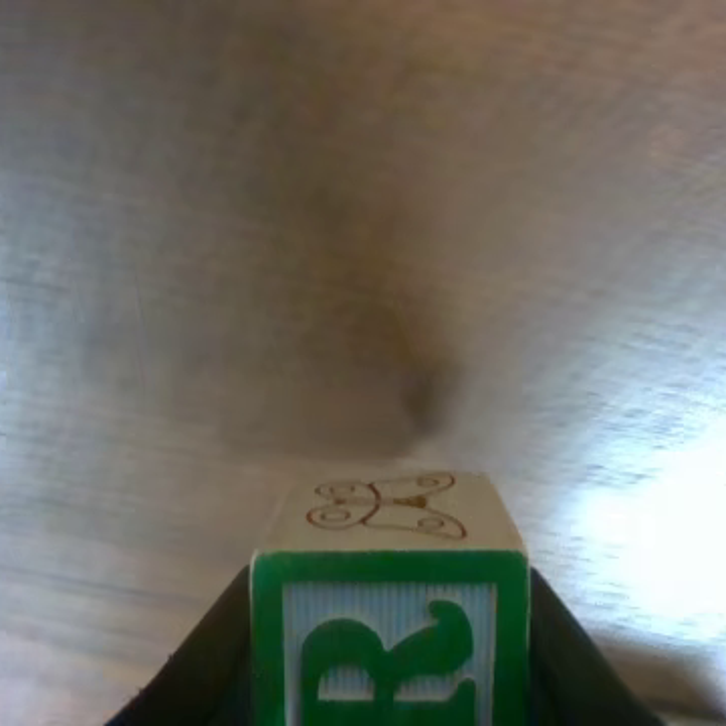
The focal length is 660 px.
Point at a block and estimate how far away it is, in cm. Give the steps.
Pixel: (390, 557)
Endpoints: (251, 598), (529, 598)
Apparent span = 529 − 251 = 278 px
Real span ≈ 2.9 cm
Depth = focal length × real span / apparent span = 660 × 2.9 / 278 = 6.9 cm
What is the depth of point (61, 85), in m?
0.086
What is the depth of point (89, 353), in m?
0.106
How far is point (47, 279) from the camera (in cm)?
10.0
